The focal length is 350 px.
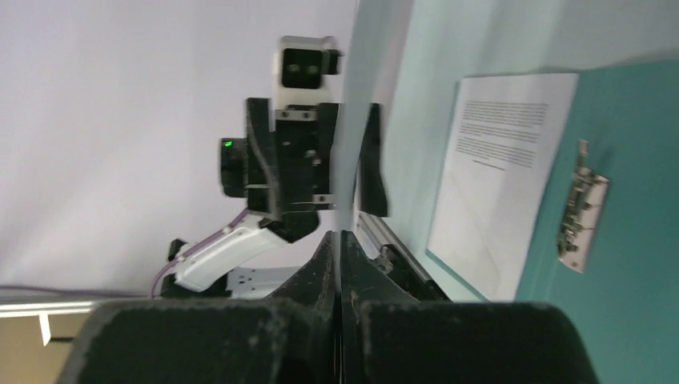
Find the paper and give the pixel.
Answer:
[352, 120]

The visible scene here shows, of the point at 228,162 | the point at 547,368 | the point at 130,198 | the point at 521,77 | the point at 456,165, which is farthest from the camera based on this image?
the point at 130,198

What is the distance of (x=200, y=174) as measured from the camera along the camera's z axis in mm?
798

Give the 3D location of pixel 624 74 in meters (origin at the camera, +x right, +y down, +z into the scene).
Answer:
(0.263, -0.112, 0.318)

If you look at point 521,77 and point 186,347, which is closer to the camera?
point 186,347

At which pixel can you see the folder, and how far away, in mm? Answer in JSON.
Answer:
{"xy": [632, 208], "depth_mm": 304}

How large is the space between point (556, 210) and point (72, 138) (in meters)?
0.867

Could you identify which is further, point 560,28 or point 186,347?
point 560,28

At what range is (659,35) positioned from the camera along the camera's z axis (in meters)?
0.294

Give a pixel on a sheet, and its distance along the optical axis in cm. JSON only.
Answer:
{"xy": [496, 168], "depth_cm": 47.0}

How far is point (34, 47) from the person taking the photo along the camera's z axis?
634 millimetres

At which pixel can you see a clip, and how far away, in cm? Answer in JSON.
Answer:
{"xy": [583, 204], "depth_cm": 34.8}

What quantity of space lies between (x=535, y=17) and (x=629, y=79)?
156 millimetres

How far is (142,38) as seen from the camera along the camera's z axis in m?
0.672

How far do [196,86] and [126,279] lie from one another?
511 millimetres

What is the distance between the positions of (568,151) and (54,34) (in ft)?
2.823

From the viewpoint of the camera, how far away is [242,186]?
0.395 meters

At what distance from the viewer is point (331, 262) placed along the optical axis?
10.0 cm

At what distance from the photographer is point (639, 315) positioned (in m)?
0.295

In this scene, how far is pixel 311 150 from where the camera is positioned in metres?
0.325

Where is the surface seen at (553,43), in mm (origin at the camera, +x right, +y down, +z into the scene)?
(243, -173, 392)
